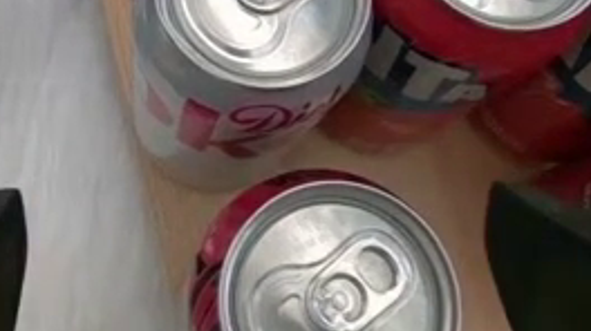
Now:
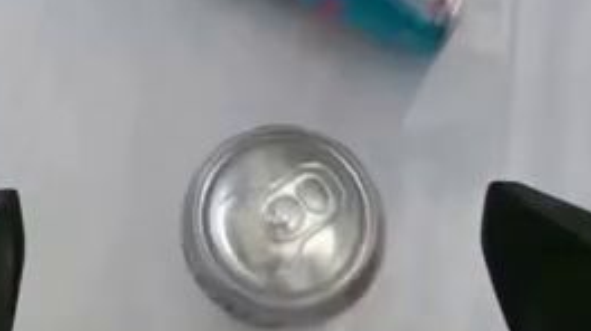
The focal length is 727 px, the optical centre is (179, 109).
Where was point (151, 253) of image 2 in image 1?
out of view
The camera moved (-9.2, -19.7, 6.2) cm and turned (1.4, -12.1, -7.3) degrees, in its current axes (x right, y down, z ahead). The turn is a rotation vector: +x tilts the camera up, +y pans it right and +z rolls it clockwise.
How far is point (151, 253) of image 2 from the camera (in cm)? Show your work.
Match in image 1: out of view, so can't triangulate
Depth ≈ 34.4 cm
